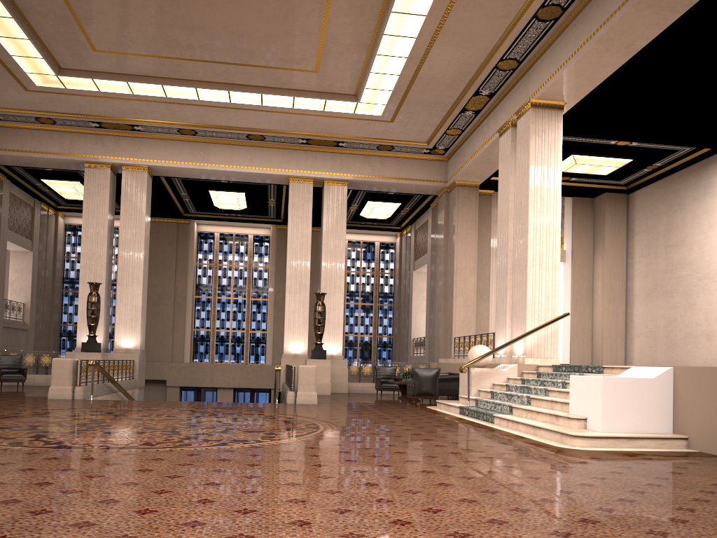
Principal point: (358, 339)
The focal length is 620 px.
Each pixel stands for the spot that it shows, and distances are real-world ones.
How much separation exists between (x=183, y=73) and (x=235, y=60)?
1504 millimetres

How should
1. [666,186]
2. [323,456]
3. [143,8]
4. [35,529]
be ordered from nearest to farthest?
1. [35,529]
2. [323,456]
3. [143,8]
4. [666,186]

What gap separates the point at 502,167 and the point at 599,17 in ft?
13.8

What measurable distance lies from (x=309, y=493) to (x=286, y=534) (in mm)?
1010

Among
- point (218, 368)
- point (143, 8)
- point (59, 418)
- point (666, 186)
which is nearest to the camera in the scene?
point (59, 418)

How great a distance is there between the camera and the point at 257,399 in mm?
24712

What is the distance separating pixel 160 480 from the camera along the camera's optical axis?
175 inches

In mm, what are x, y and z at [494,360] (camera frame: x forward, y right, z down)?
(14022, 3096, 467)

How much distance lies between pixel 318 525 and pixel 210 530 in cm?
58

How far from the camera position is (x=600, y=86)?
468 inches

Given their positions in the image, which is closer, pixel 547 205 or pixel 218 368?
pixel 547 205

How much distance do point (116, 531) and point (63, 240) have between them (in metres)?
24.1

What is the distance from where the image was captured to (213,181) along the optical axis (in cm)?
1960

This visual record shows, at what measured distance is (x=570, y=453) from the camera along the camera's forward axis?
6.54m

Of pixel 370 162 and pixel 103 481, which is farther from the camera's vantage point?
pixel 370 162

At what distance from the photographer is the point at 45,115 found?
16.4m

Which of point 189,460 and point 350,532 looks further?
point 189,460

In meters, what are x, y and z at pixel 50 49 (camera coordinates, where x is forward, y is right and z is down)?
(13.28, -6.64, -6.25)

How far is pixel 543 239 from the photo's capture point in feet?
41.1

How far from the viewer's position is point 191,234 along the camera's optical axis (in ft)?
80.3

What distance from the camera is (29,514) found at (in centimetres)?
342

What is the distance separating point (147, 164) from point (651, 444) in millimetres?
15348

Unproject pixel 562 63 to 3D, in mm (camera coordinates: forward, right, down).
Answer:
(11378, 3765, -5096)
